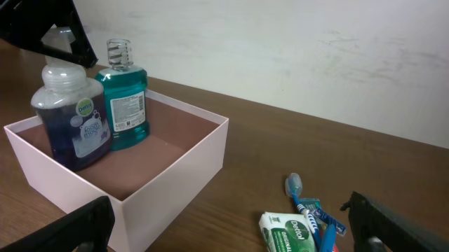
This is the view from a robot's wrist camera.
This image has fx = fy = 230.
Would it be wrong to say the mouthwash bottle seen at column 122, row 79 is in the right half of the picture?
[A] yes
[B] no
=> [A]
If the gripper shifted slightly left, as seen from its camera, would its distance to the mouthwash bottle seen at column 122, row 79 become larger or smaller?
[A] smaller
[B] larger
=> [A]
